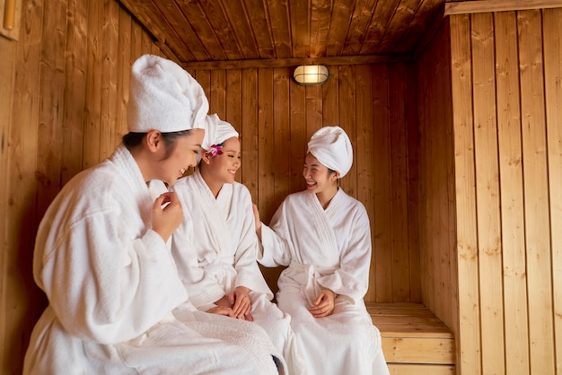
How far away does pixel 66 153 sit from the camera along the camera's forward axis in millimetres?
1557

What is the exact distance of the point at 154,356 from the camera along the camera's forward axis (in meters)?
1.12

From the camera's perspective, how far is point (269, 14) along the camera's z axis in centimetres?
217

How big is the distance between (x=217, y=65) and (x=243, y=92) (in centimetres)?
27

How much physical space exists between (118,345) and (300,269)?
1306 mm

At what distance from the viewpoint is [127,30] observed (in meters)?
2.09

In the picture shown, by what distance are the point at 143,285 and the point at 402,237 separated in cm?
201

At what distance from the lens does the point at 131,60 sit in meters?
2.14

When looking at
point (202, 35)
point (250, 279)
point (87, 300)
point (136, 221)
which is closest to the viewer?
point (87, 300)

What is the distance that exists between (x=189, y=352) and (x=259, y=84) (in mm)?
2070

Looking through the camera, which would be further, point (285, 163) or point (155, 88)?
point (285, 163)

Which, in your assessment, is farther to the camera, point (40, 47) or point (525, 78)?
point (525, 78)

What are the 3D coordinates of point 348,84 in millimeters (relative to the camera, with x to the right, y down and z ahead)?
(486, -738, 2746)

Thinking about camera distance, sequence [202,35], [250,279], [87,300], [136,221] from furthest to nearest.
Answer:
[202,35]
[250,279]
[136,221]
[87,300]

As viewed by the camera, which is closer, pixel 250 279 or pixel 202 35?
pixel 250 279

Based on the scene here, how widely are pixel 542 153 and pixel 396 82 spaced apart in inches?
42.2

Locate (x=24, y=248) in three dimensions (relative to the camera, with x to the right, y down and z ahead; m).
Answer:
(-0.88, 0.21, 1.32)

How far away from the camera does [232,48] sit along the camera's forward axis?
2.60 metres

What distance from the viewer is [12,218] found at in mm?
1256

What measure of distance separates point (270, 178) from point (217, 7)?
117 centimetres

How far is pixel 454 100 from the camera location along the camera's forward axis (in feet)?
6.82

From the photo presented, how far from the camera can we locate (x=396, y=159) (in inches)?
107

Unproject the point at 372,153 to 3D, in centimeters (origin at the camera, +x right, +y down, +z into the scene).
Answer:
(65, -24, 272)
